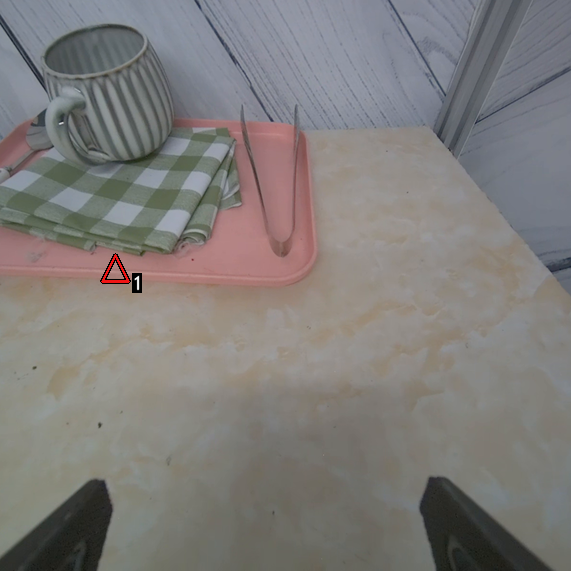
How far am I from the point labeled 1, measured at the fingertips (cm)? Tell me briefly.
About 18.6 centimeters from the point labeled 1.
